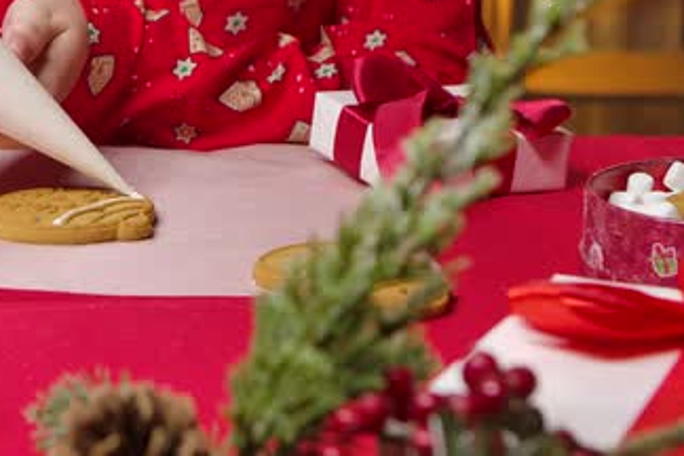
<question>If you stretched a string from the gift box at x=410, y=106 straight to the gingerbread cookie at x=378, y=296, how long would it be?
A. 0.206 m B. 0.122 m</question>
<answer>A.</answer>
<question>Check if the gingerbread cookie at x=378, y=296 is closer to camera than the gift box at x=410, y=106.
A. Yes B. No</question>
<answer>A.</answer>
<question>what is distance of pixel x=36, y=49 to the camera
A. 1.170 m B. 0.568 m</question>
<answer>A.</answer>
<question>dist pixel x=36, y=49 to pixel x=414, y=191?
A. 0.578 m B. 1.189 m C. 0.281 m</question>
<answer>A.</answer>
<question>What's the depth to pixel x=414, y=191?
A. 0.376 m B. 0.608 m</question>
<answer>B.</answer>
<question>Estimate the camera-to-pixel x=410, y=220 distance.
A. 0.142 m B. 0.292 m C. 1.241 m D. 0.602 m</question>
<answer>D.</answer>
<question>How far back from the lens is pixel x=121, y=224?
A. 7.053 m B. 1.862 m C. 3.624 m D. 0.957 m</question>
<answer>D.</answer>
